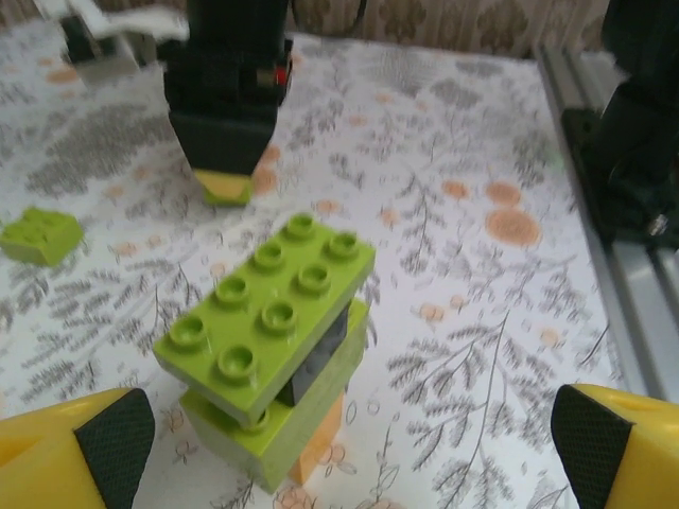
(1) Estimate the actual length of the green toy block at (239, 345). Answer in millimeters.
Solution: 62
(2) What's the spatial distance between the lime-green studded brick at (265, 450) and the green toy block at (239, 345)? Answer in millimeters.
Solution: 37
(3) Tell me if the green toy block at (239, 345) would slide into a 17 millimeters opening without touching the sides. Answer yes or no.
Solution: no
(4) Could you estimate how far the green toy block at (239, 345) is from the camera? Answer in millimeters.
Solution: 99
